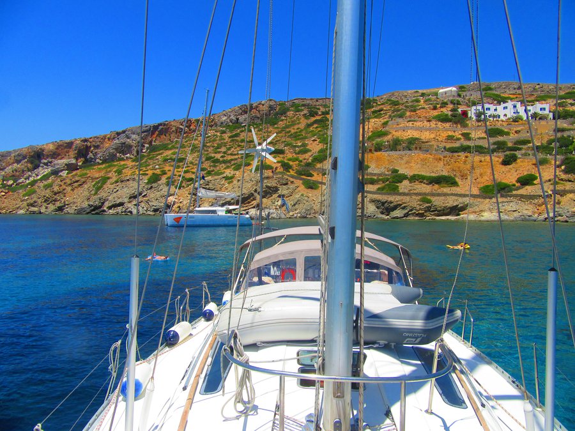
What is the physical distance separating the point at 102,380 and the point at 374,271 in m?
6.61

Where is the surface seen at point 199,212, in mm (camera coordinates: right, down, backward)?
(-12887, -372, -58688)

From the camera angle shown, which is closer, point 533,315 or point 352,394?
point 352,394

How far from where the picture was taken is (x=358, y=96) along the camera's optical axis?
3.19 metres

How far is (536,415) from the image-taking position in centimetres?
437

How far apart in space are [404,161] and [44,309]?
57.5 metres

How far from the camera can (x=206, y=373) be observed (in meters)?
5.39

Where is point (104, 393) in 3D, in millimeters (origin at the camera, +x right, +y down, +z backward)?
(-3943, 3839, -8680)

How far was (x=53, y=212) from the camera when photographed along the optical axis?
77.8 m

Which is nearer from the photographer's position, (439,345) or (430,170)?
(439,345)

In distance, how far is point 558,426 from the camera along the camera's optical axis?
4457 millimetres

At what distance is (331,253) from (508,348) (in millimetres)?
10054

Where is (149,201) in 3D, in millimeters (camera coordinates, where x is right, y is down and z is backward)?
(-23920, -2431, -69688)

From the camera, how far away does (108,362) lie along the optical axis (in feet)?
33.3

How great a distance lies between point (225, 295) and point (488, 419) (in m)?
6.61

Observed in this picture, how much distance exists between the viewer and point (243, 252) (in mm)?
29625

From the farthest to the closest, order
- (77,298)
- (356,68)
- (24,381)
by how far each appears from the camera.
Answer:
(77,298) → (24,381) → (356,68)

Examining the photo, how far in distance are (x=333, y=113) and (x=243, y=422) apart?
3.18 metres

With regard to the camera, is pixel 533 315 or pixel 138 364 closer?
pixel 138 364

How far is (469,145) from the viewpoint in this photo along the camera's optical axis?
64188 mm

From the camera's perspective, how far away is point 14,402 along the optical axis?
820 cm

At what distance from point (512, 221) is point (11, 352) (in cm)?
5249

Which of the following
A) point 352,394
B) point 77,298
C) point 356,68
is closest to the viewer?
point 356,68
